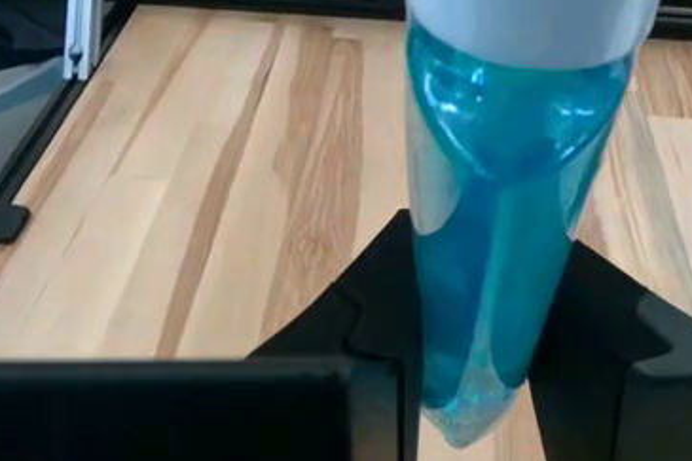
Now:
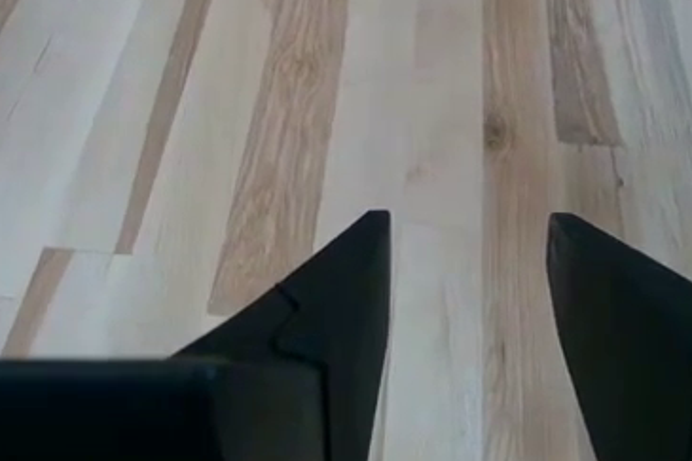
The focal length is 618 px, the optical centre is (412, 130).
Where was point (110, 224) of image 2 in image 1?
hidden
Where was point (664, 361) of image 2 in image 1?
on the gripper
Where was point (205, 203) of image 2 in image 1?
hidden
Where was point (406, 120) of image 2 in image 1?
hidden
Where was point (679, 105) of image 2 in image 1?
[681, 277]
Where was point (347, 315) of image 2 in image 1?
on the gripper
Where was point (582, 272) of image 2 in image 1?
on the gripper
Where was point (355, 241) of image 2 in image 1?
on the gripper
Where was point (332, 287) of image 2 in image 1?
on the gripper
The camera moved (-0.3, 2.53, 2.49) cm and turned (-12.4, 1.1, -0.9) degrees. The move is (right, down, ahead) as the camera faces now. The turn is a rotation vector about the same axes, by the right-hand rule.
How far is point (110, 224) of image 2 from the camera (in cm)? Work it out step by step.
Match in image 1: hidden, so can't triangulate
Depth by eye: about 31.3 cm
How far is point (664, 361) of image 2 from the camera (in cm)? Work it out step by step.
Match in image 1: it moves with the camera, so can't triangulate
Depth by eye: about 6.6 cm
